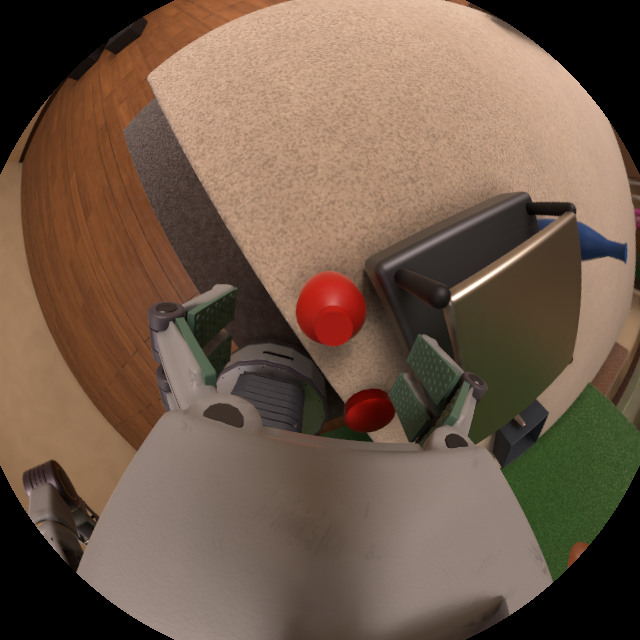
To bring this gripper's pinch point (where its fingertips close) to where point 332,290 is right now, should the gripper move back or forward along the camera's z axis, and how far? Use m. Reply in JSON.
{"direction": "forward", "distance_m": 0.039}

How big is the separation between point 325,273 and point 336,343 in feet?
0.25

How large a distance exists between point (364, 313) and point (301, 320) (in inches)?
2.15

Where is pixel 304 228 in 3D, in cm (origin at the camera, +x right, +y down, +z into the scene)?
(-1.6, -9.7, 21.1)

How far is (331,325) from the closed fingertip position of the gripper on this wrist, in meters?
0.03

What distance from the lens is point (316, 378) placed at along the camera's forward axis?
37.51 inches

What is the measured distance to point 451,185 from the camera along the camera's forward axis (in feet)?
0.61

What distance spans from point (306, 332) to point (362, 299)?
2.20 inches

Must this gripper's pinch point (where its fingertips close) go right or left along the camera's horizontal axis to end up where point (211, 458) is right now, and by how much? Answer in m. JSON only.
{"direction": "left", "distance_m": 0.018}

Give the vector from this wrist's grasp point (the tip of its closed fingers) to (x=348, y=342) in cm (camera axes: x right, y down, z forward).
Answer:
(3.4, 1.0, 13.2)

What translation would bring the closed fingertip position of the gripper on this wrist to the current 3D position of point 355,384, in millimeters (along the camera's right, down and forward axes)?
(48, 72, 156)

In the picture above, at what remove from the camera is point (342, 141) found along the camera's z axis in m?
0.17

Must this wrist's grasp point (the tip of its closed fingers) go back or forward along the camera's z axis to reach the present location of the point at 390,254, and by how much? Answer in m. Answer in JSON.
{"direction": "forward", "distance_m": 0.047}

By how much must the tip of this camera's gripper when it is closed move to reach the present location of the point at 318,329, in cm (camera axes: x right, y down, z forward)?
(-0.2, -1.1, 2.7)

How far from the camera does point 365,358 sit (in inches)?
10.57

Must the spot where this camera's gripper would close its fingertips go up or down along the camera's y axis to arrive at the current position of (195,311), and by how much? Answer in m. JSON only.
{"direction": "up", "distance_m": 0.021}

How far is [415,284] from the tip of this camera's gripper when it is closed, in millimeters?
75

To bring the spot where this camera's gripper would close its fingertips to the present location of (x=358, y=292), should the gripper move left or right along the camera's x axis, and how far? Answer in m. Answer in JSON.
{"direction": "right", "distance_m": 0.032}

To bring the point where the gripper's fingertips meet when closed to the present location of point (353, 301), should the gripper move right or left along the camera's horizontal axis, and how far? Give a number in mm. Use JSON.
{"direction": "right", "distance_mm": 26}

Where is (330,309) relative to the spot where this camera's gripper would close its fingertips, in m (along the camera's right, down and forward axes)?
(0.006, -0.025, 0.027)
